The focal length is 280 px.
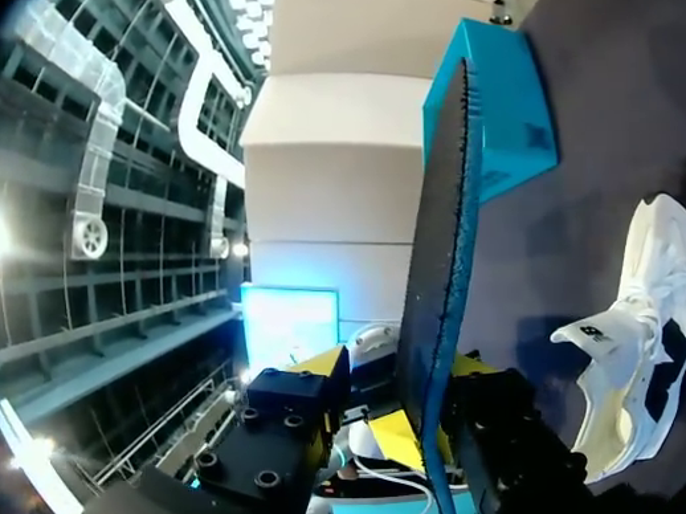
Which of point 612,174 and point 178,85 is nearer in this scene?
point 612,174

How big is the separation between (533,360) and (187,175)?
6.789 m

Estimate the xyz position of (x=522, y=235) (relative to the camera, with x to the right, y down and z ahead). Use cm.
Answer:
(33.5, -3.9, 44.5)

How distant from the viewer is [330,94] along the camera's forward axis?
5.715 ft

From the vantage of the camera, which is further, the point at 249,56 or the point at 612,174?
the point at 249,56

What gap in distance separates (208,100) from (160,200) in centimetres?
247.3

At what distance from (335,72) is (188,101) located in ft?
13.598

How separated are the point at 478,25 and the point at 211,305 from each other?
773.9 centimetres

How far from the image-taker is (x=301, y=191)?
1.801 m

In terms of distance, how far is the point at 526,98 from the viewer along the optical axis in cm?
32.3

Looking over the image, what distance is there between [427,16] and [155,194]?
211.94 inches

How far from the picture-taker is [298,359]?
5.755 feet

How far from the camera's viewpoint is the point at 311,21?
151.0 cm

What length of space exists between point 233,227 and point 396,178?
20.628 feet

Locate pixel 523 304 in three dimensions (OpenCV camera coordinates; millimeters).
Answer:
(330, 92, 434)

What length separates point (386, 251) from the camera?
196.9cm

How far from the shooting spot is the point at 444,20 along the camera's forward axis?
4.699 ft

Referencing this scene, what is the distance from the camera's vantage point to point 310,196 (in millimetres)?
1816

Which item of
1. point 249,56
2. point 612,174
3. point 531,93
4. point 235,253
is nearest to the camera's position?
point 612,174

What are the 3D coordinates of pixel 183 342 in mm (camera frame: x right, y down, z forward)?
(-3592, 1867, 5248)

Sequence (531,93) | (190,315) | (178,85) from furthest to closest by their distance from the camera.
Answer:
(190,315)
(178,85)
(531,93)

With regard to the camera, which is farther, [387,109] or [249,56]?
[249,56]

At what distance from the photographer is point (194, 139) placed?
4825 millimetres
